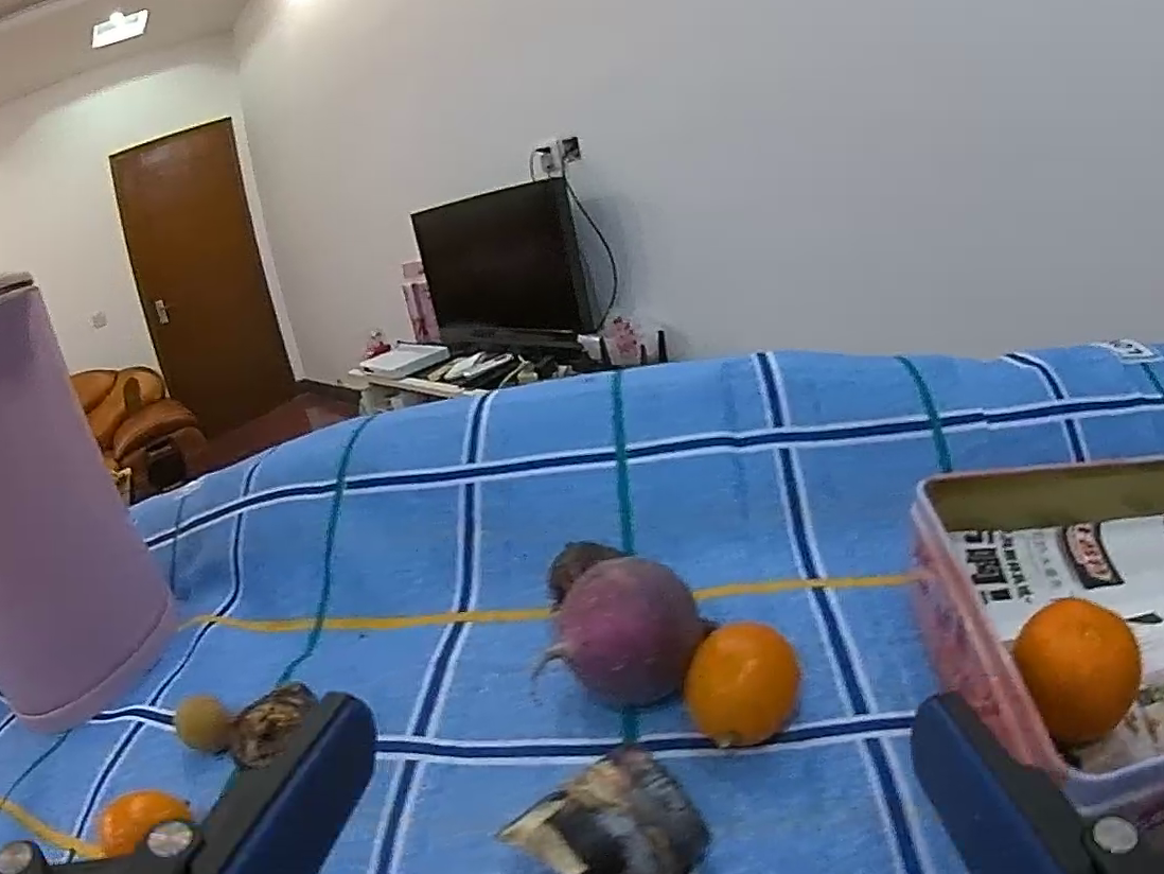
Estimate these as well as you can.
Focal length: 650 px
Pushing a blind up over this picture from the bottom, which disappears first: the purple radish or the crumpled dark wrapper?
the crumpled dark wrapper
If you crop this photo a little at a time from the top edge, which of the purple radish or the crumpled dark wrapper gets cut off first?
the purple radish
